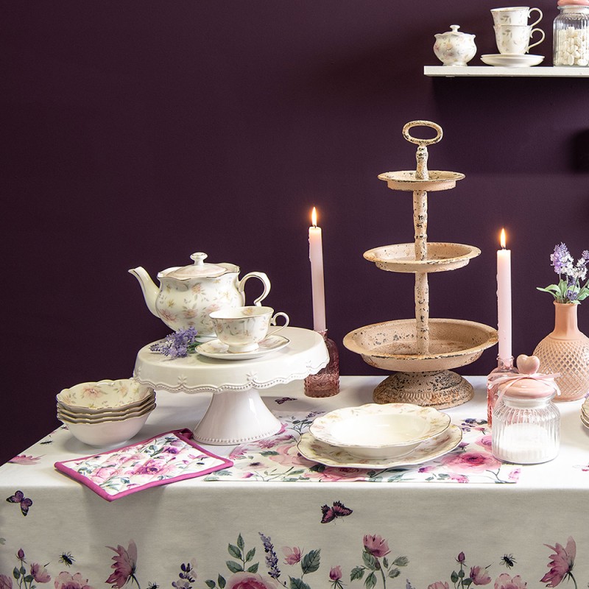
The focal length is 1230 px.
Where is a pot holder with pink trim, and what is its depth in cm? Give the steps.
Position in the image: (143, 464)
Opposite edges: (57, 469), (230, 460)
Size in the image = √((230 - 57)² + (469 - 460)²) = 173 px
Physical size ≈ 27.4 cm
Distance = focal length · physical size / size in the image = 1230 · 27.4 / 173 = 194.8 cm
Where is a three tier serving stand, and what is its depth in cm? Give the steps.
Position in the image: (423, 333)
Opposite edges: (421, 121), (423, 403)
Size in the image = √((423 - 421)² + (403 - 121)²) = 282 px
Physical size ≈ 50.8 cm
Distance = focal length · physical size / size in the image = 1230 · 50.8 / 282 = 221.6 cm
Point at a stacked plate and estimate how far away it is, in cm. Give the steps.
Position in the image: (379, 436)
Opposite edges: (300, 441), (460, 431)
Size in the image = √((460 - 300)² + (441 - 431)²) = 160 px
Physical size ≈ 26.2 cm
Distance = focal length · physical size / size in the image = 1230 · 26.2 / 160 = 201.4 cm
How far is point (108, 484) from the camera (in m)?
1.90
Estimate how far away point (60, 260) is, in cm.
258.6
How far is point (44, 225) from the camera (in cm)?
258.0
